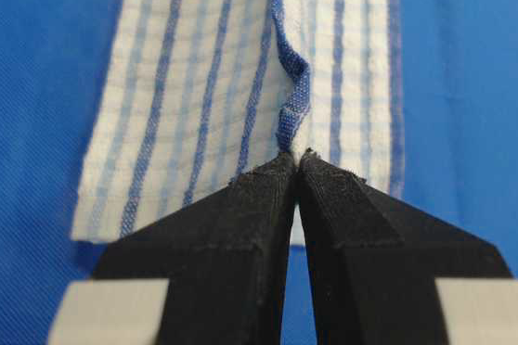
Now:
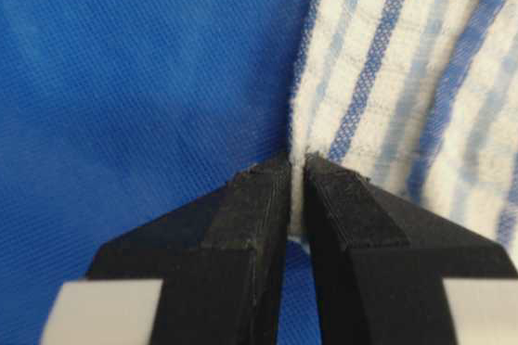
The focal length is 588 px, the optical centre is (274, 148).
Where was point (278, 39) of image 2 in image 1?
[77, 130]
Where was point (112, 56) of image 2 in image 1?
out of view
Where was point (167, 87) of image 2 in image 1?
[4, 178]
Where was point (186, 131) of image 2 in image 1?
[21, 203]
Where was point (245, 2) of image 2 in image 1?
[50, 113]
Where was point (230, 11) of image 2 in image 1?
[41, 121]
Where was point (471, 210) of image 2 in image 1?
hidden
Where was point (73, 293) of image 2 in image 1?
on the gripper
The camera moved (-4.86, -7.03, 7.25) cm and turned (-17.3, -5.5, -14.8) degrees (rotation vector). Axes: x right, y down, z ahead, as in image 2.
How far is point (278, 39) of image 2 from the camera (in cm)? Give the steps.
Same point in image 1: (77, 130)
Lens distortion: small
With the camera's turn undone = (77, 130) rotated by (17.3, 5.5, 14.8) degrees = (162, -96)
Disparity in y = -96 − 39 = -135 px
Pixels from centre = -96 − 148 = -244 px
Depth = (focal length × move down − pixels from centre × move ahead) / disparity = (588 × (-7.03) − (-244) × 7.25) / (-135) = (-4133.64 − (-1769)) / (-135) = -2364.64 / (-135) = 17.5 cm
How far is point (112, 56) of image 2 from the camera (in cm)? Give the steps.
Same point in image 1: out of view, so can't triangulate
Estimated depth ≈ 17.1 cm
